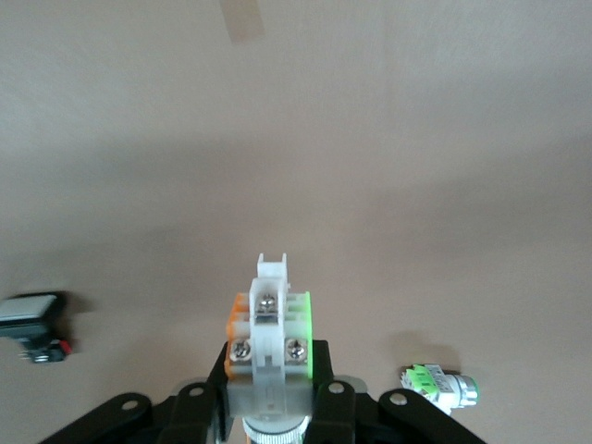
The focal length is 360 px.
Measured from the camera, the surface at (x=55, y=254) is 0.28 m away.
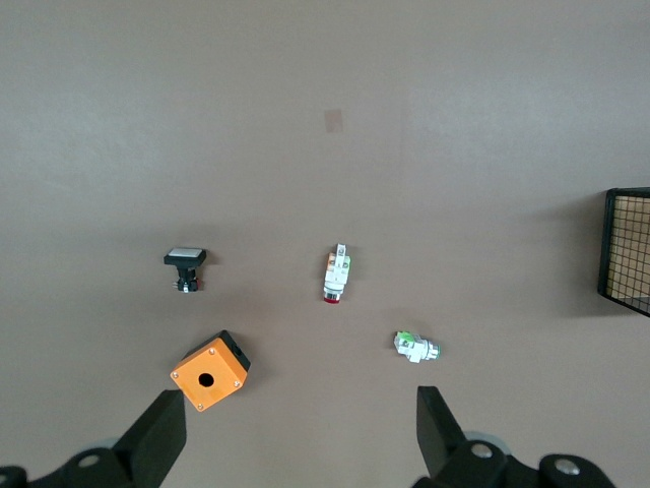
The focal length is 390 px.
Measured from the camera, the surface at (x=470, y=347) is 0.60 m away.
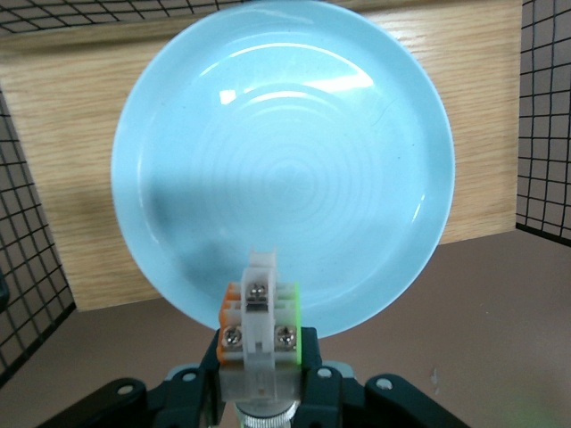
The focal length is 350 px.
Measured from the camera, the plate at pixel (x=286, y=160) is 0.20 m away.
